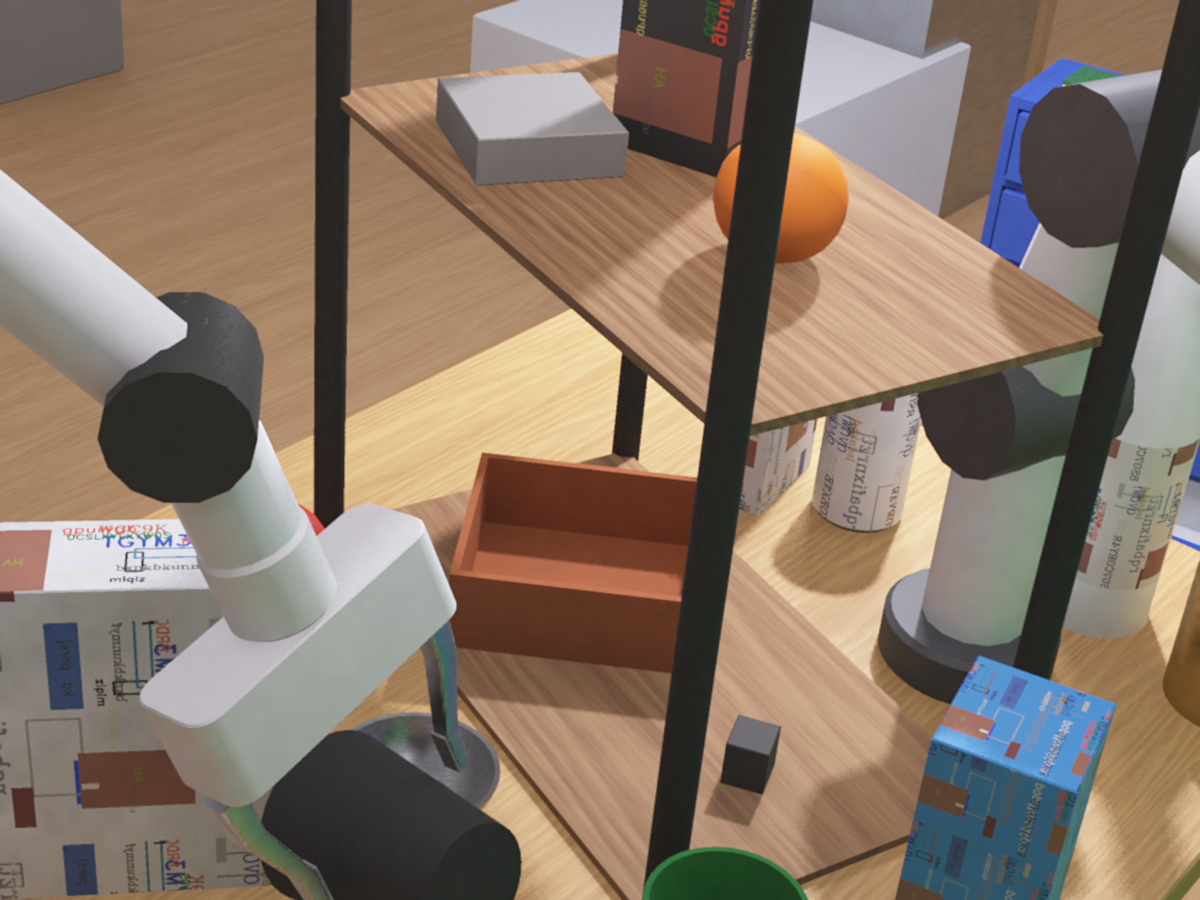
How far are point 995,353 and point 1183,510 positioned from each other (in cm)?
167.1

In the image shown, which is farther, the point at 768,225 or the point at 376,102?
the point at 376,102

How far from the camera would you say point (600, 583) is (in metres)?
1.272

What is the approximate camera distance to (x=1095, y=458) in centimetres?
99.1

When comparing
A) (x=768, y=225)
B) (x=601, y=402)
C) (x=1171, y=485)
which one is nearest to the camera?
(x=768, y=225)

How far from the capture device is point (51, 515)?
7.696 ft

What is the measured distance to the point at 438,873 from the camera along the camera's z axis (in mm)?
842

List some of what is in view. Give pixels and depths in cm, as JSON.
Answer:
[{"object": "block", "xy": [750, 754], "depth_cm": 110.1}, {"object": "cup", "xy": [386, 828], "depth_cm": 86.0}]

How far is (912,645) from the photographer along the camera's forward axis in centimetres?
120.5

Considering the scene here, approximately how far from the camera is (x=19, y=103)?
133.82 inches

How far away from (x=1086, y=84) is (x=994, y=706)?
333 mm

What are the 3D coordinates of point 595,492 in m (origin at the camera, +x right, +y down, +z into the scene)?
(-0.003, 0.029, 1.301)

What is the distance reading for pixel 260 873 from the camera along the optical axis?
3.355ft

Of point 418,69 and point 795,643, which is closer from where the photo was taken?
point 795,643

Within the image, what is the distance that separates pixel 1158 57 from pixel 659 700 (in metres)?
3.305

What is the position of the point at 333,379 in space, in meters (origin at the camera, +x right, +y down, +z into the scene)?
(-0.172, -0.045, 1.237)

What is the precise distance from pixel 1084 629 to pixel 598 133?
49.4cm

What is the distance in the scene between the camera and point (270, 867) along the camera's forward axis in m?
0.897
